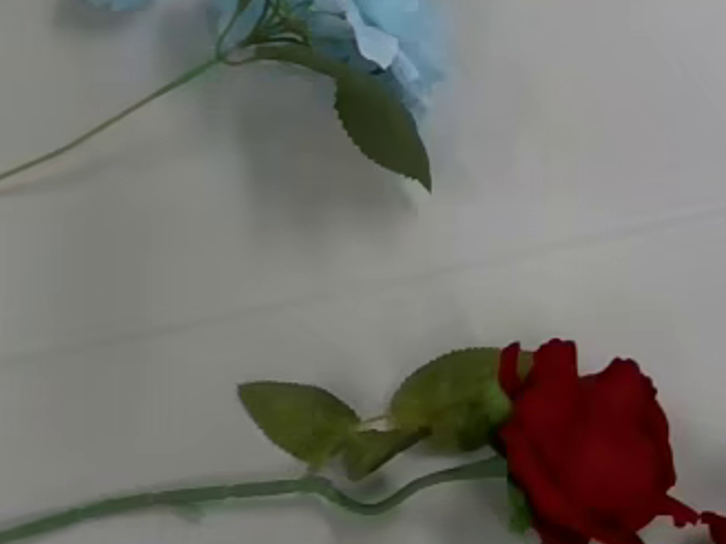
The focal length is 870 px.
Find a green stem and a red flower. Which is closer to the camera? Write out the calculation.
Green stem: pixel (488, 469), depth ≈ 37.5 cm
Red flower: pixel (605, 454), depth ≈ 30.8 cm
Comparison: 30.8 < 37.5
Closer: red flower
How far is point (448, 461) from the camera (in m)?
0.378
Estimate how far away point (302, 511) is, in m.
0.375
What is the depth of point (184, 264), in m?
0.445
